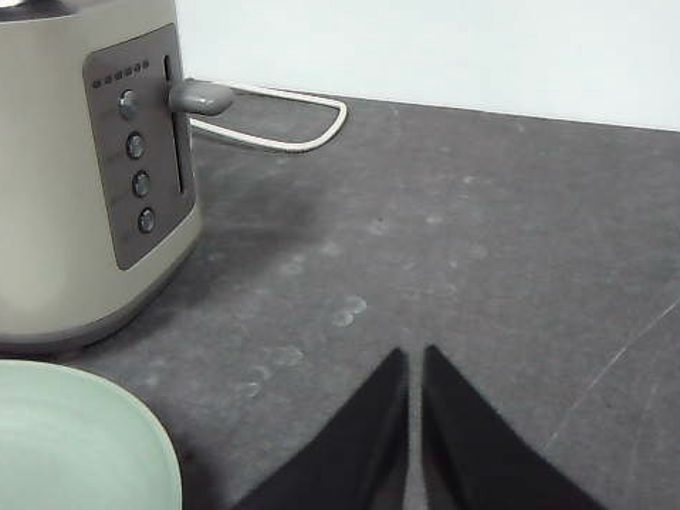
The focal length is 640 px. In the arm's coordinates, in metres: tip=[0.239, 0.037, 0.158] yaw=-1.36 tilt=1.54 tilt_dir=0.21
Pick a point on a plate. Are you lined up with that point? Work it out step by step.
Plate: at (44, 456)
Where the gripper would land if lowered straight down: below the picture
Gap right in the picture ≈ -0.154 m
Gap up in the picture ≈ 0.110 m
Picture right, in the arm's axes = (cos(yaw), sin(yaw)) = (cos(-1.36), sin(-1.36)) = (0.209, -0.978)
Picture up, in the arm's axes = (-sin(yaw), cos(yaw)) = (0.978, 0.209)
Move = gap right × picture right + gap up × picture up = -0.154 × (0.209, -0.978) + 0.110 × (0.978, 0.209) = (0.075, 0.174) m
Goal = tip + move = (0.239, 0.037) + (0.075, 0.174) = (0.314, 0.211) m
Distance to move = √(0.075² + 0.174²) = 0.189 m
Lined up (within 0.02 m)? 0.189 ≥ 0.02, so no
